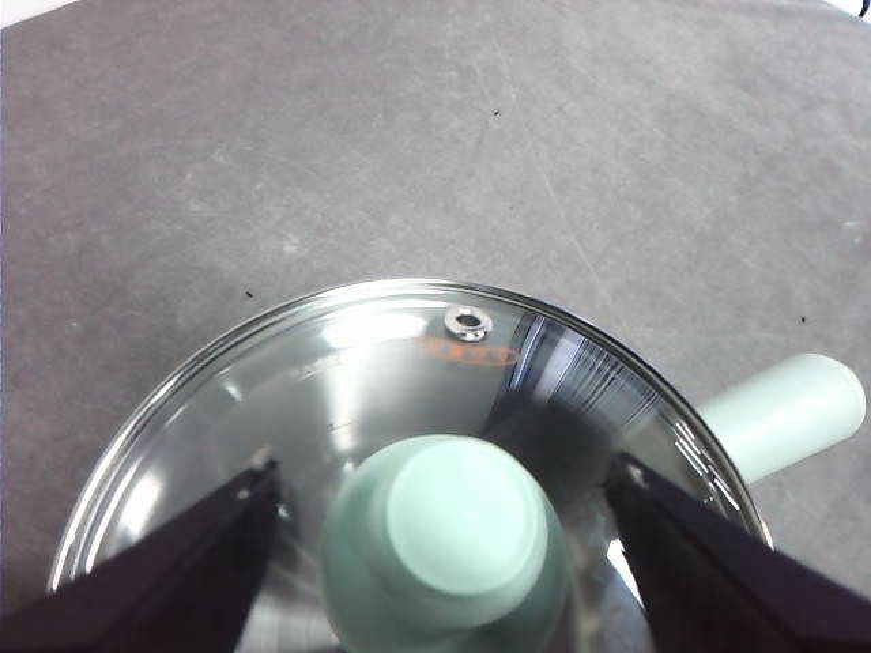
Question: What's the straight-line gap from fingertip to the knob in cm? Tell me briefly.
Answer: Close to 2.3 cm.

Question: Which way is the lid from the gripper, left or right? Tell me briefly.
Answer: Left, that's it.

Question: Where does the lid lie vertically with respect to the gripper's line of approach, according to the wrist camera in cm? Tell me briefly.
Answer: Moving 0.3 cm up aligns it.

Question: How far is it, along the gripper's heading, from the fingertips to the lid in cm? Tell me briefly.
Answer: 4.4 cm in the pointing direction.

